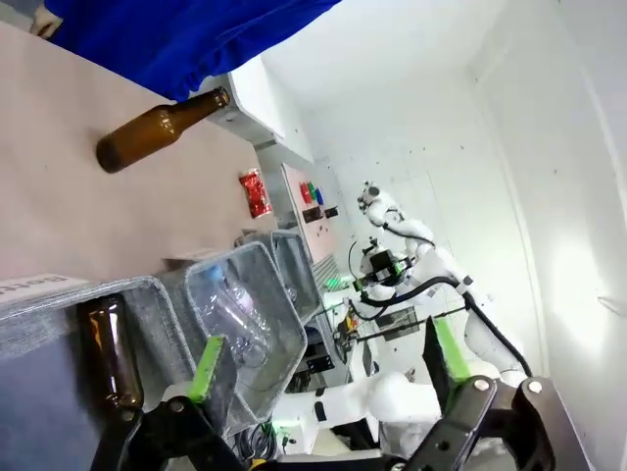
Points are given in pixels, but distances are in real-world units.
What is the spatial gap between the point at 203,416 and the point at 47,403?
0.861 ft

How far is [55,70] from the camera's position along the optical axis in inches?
13.07

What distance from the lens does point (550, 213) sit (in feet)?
7.947

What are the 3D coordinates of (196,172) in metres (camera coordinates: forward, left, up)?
(0.675, 0.234, 0.137)

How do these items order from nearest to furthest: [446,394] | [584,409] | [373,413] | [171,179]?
[446,394]
[171,179]
[373,413]
[584,409]

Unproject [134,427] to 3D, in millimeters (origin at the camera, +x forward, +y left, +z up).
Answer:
(82, 51, -53)

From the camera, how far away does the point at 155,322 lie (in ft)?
1.153

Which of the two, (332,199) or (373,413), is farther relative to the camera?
(332,199)

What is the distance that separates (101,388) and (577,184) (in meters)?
2.635

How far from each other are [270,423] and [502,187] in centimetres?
303.9

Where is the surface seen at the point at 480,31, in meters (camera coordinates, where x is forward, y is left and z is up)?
(2.202, -1.291, 1.613)

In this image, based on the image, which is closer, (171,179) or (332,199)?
(171,179)

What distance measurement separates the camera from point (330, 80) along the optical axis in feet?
9.287

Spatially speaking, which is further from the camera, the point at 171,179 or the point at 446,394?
the point at 171,179

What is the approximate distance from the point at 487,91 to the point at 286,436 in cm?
313.7

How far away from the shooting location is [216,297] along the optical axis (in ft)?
1.811

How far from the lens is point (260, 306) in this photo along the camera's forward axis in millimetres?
679

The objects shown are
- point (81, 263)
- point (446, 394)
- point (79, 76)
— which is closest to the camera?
point (446, 394)

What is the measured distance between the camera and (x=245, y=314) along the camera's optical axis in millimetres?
612

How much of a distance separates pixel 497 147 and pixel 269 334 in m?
3.123

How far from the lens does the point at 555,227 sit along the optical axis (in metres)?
2.386

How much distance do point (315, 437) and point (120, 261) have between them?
859 mm

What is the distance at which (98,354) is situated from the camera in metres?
0.283
